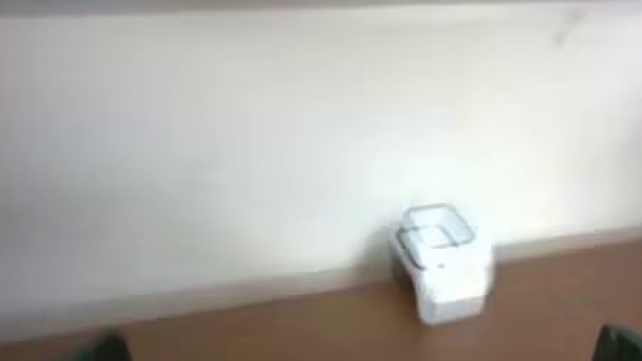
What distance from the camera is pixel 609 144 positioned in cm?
69.6

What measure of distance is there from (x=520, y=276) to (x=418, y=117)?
260mm

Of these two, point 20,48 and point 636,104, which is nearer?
point 20,48

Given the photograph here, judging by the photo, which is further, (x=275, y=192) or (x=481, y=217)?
(x=481, y=217)

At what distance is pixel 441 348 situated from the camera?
0.479 m

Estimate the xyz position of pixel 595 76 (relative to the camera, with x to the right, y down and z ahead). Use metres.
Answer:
(0.411, -0.156, 0.664)

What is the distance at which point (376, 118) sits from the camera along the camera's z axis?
0.629 meters

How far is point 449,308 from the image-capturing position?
1.801 feet

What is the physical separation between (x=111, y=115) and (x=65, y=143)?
62 mm

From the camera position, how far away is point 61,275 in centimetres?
61.6

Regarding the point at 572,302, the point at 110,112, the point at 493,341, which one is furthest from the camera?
the point at 110,112

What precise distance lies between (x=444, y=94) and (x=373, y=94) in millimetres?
101

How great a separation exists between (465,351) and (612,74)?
49.0 cm

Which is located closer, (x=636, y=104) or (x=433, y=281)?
(x=433, y=281)

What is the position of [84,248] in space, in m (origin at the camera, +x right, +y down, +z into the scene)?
(-0.295, 0.085, 0.612)

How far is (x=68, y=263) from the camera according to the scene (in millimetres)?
613

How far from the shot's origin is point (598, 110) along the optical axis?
0.678m

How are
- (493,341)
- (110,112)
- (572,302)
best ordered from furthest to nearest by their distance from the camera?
1. (110,112)
2. (572,302)
3. (493,341)

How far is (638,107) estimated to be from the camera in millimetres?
688

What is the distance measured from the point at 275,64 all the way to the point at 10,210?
361 mm

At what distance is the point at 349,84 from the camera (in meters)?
0.613

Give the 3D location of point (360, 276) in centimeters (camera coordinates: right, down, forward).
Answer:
(5.7, 13.7, 65.9)

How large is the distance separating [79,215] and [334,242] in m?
0.324
